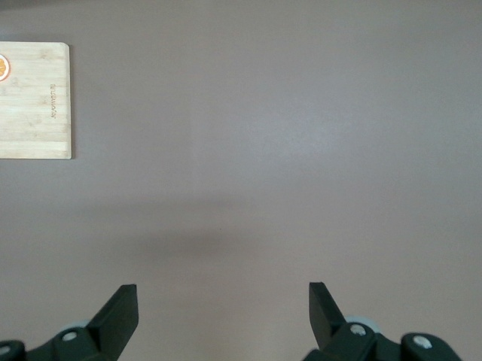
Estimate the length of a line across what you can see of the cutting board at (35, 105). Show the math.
Actual size ≈ 23.8 cm
Opposite edges: (35, 42), (35, 158)
Apparent size = 158 - 42 = 116 px
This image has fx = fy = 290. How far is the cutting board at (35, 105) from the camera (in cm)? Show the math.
Depth = focal length * actual size / apparent size = 290 * 23.8 / 116 = 59.5 cm
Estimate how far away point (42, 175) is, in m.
0.629
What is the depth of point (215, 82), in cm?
60.8
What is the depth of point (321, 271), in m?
0.632
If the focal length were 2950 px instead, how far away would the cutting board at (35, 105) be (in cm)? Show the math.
Depth = focal length * actual size / apparent size = 2950 * 23.8 / 116 = 605.3 cm
